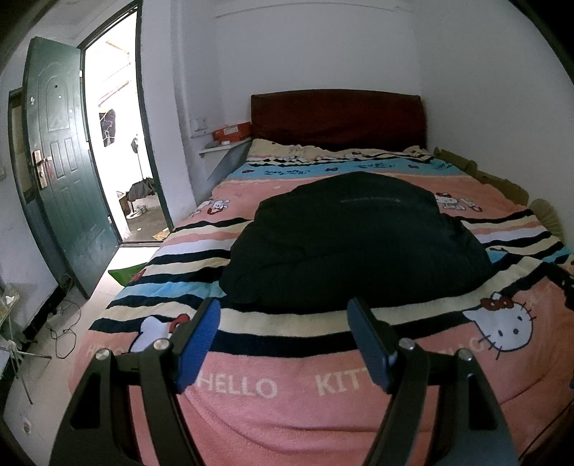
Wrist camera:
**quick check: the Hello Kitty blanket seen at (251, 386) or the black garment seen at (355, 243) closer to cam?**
the Hello Kitty blanket

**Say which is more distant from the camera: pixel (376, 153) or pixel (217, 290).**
pixel (376, 153)

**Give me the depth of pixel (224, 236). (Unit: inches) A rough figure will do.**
23 in

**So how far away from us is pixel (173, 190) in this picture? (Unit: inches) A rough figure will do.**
52 in

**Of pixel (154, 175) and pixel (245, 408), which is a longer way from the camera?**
pixel (154, 175)

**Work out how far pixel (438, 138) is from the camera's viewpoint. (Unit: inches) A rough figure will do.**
51 in

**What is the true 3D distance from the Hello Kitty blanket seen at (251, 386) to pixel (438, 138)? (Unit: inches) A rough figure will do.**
76 in

